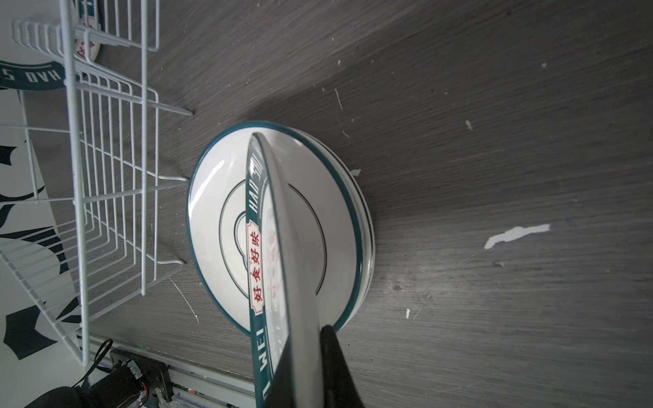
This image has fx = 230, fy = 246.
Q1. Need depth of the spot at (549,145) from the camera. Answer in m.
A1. ~0.130 m

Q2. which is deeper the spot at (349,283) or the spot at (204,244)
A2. The spot at (204,244)

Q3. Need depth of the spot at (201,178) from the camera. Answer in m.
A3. ~0.205 m

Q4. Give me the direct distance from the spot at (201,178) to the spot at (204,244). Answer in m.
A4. ~0.060 m

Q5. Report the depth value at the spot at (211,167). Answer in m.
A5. ~0.199 m

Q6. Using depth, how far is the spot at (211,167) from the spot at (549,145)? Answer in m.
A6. ~0.233 m

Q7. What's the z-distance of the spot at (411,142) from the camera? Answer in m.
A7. ~0.163 m

